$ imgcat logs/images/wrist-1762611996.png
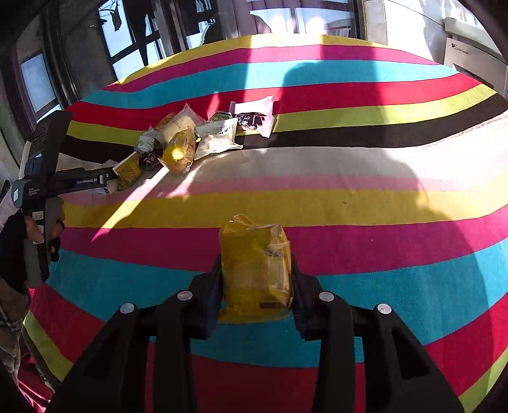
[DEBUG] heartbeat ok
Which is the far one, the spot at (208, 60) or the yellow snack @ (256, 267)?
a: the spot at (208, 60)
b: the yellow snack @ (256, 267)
a
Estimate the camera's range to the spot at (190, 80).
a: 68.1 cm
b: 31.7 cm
b
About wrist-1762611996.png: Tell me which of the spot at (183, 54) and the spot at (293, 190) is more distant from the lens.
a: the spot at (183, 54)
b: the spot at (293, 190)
a
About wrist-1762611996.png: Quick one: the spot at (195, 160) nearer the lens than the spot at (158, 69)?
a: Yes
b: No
a
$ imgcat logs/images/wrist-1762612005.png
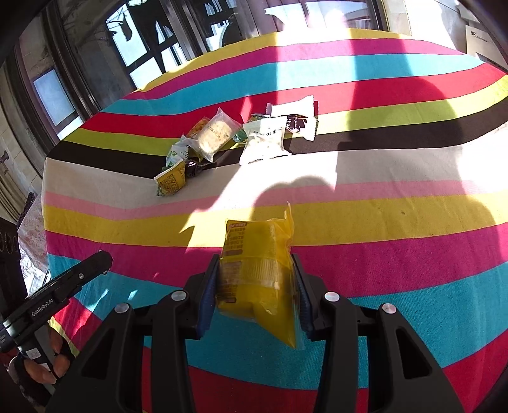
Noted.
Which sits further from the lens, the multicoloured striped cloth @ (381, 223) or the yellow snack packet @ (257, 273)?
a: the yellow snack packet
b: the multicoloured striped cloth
b
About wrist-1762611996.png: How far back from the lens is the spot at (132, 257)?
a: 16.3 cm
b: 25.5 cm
a
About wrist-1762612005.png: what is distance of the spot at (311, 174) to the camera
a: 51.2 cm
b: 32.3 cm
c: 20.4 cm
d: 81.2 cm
c
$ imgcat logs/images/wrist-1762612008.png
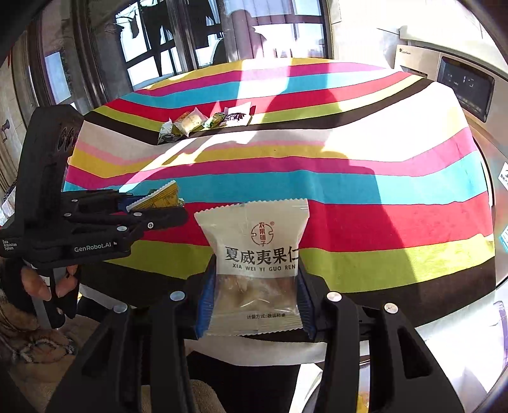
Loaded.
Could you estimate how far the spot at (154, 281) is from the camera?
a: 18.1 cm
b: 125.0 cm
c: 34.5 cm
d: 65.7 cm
a
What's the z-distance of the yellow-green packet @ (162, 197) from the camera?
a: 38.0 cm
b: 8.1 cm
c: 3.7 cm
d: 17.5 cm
d
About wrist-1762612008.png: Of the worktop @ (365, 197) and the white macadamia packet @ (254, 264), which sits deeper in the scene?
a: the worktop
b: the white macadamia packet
a
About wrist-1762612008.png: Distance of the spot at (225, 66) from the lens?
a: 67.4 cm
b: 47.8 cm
b
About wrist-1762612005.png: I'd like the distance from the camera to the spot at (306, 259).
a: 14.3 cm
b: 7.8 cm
a
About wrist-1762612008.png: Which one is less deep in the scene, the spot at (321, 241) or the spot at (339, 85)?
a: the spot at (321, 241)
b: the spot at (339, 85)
a
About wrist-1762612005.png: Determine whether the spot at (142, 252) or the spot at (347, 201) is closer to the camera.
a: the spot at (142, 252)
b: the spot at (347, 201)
b
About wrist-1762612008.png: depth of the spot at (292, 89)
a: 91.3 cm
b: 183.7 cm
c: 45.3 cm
c
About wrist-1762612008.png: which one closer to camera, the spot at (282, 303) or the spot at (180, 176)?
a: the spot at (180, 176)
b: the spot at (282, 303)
b
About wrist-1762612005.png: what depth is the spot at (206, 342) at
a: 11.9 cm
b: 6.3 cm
a
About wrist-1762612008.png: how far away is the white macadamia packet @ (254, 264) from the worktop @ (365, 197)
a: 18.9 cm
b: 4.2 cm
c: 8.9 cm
a
